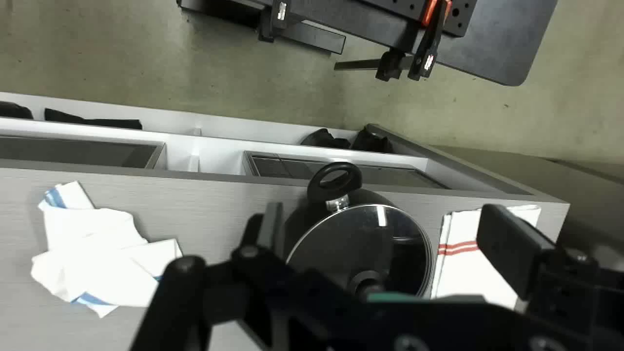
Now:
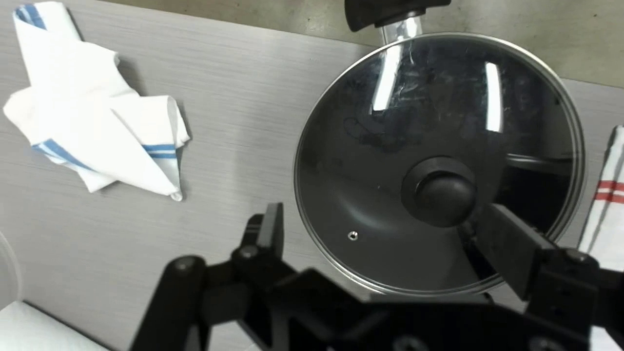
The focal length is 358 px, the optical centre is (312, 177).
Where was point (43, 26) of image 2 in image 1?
[63, 204]
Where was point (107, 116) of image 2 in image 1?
[131, 265]
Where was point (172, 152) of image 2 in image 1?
hidden
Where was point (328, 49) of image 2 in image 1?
[282, 191]
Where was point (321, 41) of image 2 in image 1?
[277, 186]
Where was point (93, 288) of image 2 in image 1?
out of view
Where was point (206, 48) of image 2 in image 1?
[196, 199]
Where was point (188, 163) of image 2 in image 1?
hidden
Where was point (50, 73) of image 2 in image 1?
[72, 237]
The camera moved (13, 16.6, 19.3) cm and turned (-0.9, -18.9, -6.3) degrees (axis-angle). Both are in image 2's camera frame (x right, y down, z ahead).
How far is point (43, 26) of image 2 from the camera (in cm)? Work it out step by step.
Same point in image 1: (63, 204)
Lens distortion: small
Without the rotation = (63, 204) rotated by (0.9, 18.9, 6.3) degrees = (209, 177)
Shift in x = 209 - 43 = 166 px
Pixels from centre = 209 - 312 = -103 px
Depth = (focal length * move right - pixels from centre * move ahead) / shift = (358 * 13 - (-103) * 19.3) / 166 = (4654 - (-1987.9)) / 166 = 6641.9 / 166 = 40.0 cm
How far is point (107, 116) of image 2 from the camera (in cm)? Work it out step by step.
Same point in image 1: (131, 265)
Lens distortion: small
Without the rotation = (131, 265) rotated by (0.9, 18.9, 6.3) degrees = (255, 238)
Shift in x = 255 - 107 = 148 px
Pixels from centre = 255 - 312 = -57 px
Depth = (focal length * move right - pixels from centre * move ahead) / shift = (358 * 13 - (-57) * 19.3) / 148 = (4654 - (-1100.1)) / 148 = 5754.1 / 148 = 38.9 cm
